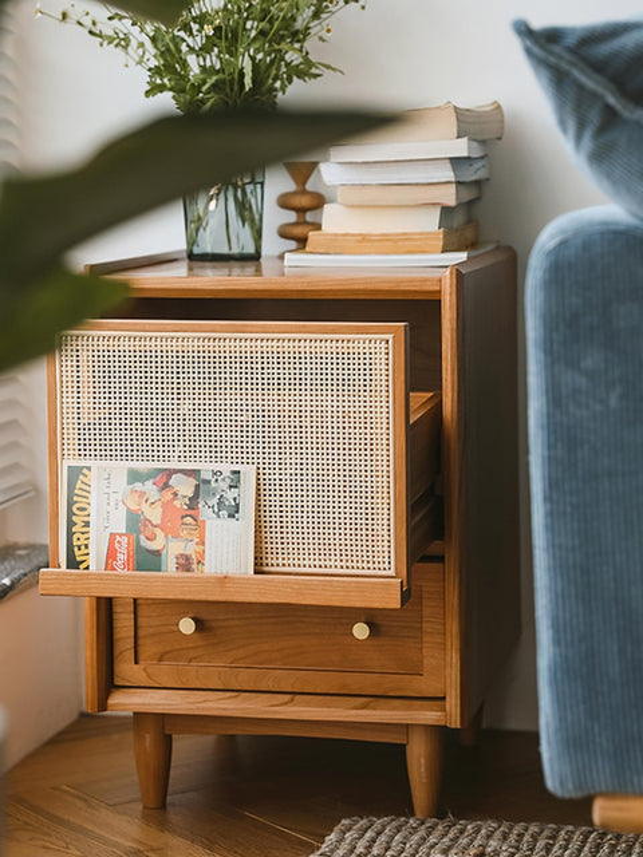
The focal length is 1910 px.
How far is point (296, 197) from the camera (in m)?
2.316
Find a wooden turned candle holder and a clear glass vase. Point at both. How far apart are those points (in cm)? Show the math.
Wooden turned candle holder: pixel (299, 202), depth ≈ 231.3 cm
Clear glass vase: pixel (225, 220), depth ≈ 220.9 cm
Offset in the image plane ≈ 9.0 cm
Depth offset = 231.3 - 220.9 = 10.4 cm
Straight-line distance = sqrt(offset in the image plane^2 + depth offset^2) = sqrt(9.0^2 + 10.4^2) = 13.8 cm
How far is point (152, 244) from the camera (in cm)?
245.1
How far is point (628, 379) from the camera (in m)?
1.425
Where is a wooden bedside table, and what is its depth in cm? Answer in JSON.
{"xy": [342, 617], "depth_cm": 202.8}
